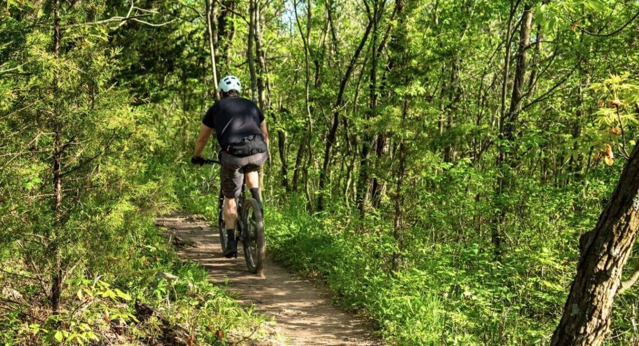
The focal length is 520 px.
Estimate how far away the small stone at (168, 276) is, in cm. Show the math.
Edge pixels: (160, 273), (178, 280)
Actual span ~ 19.8 cm
Apparent span = sqrt((178 - 160)**2 + (280 - 273)**2) = 19 px
Distance from the camera = focal length * actual span / apparent span = 520 * 19.8 / 19 = 541.9 cm
